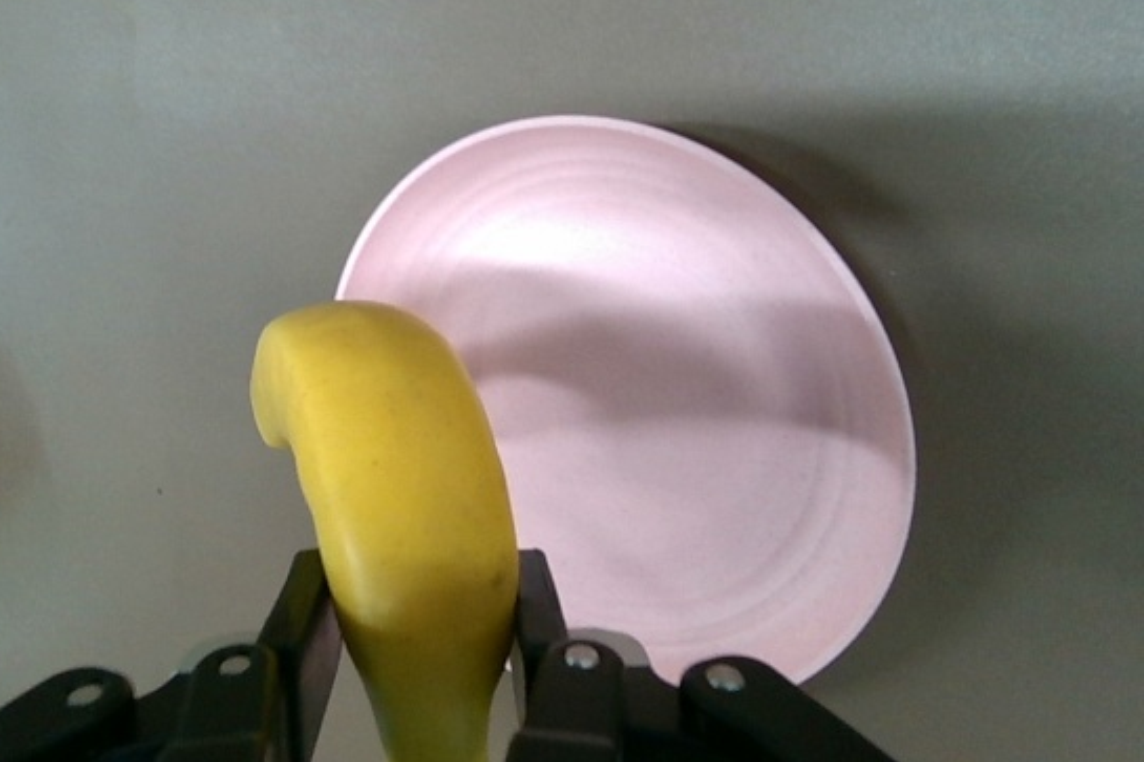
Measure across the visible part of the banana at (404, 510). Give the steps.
Physical size ≈ 8.7 cm
Edges: (328, 302), (486, 732)
Size in pixels = √((486 − 328)² + (732 − 302)²) = 458 px
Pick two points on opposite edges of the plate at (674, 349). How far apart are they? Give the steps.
Physical size ≈ 18.6 cm
Edges: (488, 130), (847, 645)
Size in pixels = √((847 − 488)² + (645 − 130)²) = 628 px
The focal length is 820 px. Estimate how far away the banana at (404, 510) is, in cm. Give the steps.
Distance from the camera = focal length × physical size / size in pixels = 820 × 8.7 / 458 = 15.6 cm
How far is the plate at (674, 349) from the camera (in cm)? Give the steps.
Distance from the camera = focal length × physical size / size in pixels = 820 × 18.6 / 628 = 24.3 cm
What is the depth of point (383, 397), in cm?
14.8
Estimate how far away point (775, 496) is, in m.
0.249
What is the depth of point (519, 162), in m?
0.263
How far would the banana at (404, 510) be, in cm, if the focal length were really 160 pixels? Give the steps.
Distance from the camera = focal length × physical size / size in pixels = 160 × 8.7 / 458 = 3.0 cm
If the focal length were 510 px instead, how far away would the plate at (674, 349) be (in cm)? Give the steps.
Distance from the camera = focal length × physical size / size in pixels = 510 × 18.6 / 628 = 15.1 cm
